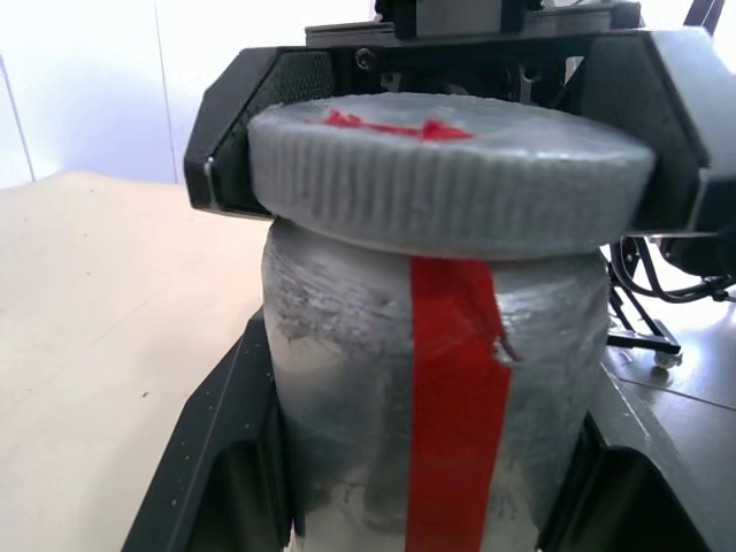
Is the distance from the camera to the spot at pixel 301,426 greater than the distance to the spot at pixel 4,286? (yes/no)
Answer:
No.
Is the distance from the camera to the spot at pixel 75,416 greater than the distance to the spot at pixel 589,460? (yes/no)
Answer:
Yes.
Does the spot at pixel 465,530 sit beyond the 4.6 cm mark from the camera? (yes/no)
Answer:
Yes.
